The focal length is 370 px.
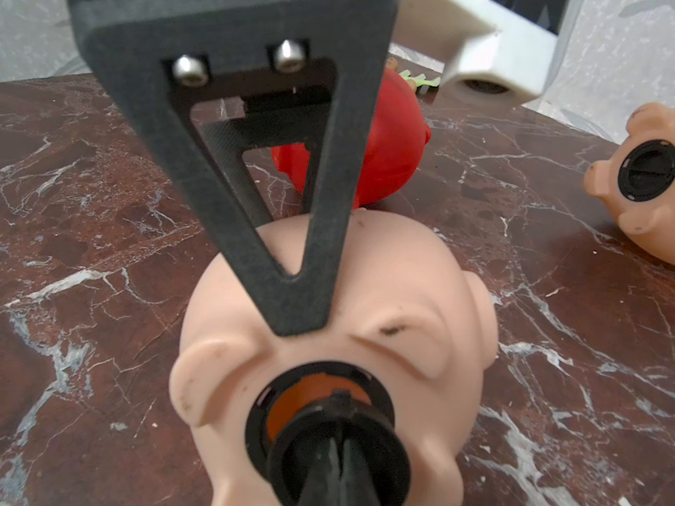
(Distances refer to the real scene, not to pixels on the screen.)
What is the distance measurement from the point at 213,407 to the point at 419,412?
0.059 meters

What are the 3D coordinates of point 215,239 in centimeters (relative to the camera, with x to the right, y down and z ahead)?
(-3.0, -0.3, 9.0)

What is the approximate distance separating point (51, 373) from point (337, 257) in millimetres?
179

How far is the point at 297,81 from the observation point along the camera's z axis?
0.088 metres

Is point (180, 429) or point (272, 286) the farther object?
point (180, 429)

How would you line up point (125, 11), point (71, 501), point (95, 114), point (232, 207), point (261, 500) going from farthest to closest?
point (95, 114) → point (71, 501) → point (261, 500) → point (232, 207) → point (125, 11)

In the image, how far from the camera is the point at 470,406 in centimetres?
12.0

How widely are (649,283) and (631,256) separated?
0.096 feet

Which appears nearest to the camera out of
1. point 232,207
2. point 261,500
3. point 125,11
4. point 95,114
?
point 125,11

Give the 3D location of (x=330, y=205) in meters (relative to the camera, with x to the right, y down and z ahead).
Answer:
(-0.002, -0.011, 0.091)

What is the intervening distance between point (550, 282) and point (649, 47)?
0.384 meters

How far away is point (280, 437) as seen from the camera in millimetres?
87

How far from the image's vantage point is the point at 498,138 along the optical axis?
1.475 ft

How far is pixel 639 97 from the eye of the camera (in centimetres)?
46.7

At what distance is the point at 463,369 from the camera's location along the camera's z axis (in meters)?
0.115

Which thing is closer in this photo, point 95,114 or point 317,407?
point 317,407

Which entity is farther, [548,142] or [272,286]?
[548,142]

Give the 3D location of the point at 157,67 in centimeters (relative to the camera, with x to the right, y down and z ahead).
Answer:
(-3.6, -3.5, 7.3)

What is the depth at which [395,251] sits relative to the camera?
0.118m

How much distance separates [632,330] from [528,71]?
0.202 metres

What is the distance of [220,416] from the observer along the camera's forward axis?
3.99 inches

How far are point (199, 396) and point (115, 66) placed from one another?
0.239 ft

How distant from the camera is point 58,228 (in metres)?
0.264
